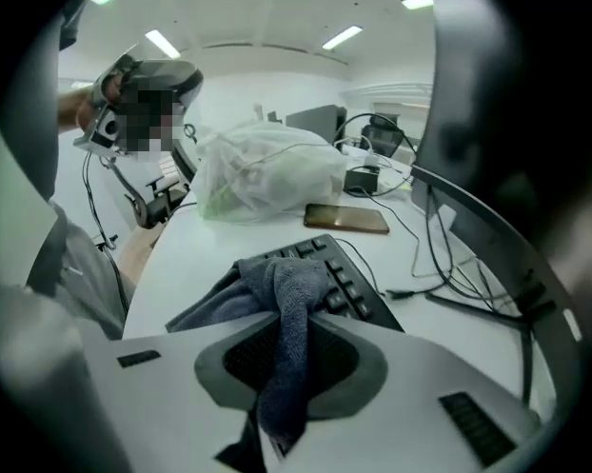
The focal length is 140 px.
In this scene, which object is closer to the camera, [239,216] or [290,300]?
[290,300]

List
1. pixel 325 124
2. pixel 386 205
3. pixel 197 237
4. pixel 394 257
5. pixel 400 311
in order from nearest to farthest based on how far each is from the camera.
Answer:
pixel 400 311
pixel 394 257
pixel 197 237
pixel 386 205
pixel 325 124

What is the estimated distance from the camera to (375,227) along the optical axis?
9.10 inches

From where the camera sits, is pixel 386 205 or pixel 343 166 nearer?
pixel 343 166

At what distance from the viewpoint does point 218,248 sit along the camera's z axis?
0.211 metres

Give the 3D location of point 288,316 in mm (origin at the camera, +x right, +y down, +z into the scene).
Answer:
(-5, 55, 91)

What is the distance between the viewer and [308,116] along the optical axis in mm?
659

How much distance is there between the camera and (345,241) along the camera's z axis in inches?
8.48

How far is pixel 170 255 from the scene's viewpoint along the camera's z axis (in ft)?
0.657

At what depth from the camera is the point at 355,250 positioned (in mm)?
202

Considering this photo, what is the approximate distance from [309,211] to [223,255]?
16.9 centimetres

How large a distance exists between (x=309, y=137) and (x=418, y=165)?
19.0cm

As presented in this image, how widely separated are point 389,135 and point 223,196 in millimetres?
1618

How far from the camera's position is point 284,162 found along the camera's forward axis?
8.37 inches

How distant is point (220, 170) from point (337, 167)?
21.7cm

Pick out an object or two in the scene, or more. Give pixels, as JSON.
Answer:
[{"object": "cloth", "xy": [282, 300]}]

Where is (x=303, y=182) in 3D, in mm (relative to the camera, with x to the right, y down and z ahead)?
(12, -92, 236)

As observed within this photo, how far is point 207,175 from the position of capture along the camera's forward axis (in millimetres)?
235
